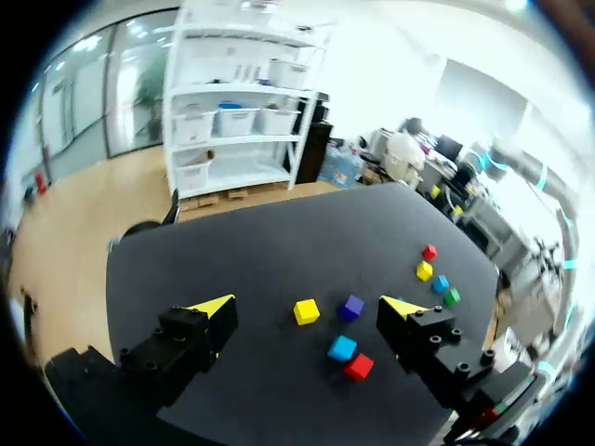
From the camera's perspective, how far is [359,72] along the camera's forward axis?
1.881 m

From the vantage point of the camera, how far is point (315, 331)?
29.1 cm

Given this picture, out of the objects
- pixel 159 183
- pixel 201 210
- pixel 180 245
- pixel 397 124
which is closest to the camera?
pixel 180 245

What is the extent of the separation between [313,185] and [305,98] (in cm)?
97.7

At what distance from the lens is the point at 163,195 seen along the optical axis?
1.508m

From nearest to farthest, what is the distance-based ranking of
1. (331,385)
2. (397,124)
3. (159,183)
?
(331,385) → (159,183) → (397,124)

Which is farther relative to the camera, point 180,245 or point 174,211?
point 174,211

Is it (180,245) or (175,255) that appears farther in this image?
(180,245)

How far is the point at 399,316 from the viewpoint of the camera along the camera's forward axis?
7.9 cm

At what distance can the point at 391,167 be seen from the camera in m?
2.059

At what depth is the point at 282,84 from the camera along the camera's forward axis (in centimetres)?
118.9

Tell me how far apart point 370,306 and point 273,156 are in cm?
207.7

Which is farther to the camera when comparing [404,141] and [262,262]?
[404,141]

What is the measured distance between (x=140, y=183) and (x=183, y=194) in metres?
0.878

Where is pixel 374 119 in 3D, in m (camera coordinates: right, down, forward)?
(1.020, -1.632, 2.514)

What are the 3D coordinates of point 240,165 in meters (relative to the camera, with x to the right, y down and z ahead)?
(-0.666, -0.617, 1.820)

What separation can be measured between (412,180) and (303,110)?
1.521m

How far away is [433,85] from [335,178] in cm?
296.7

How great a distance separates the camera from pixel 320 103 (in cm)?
172.7

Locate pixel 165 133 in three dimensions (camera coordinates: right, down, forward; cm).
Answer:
(-93.9, -62.7, 94.3)

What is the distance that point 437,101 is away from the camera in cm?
241.3

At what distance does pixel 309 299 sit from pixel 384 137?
3.044 metres

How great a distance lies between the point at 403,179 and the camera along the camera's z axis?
205.5 centimetres
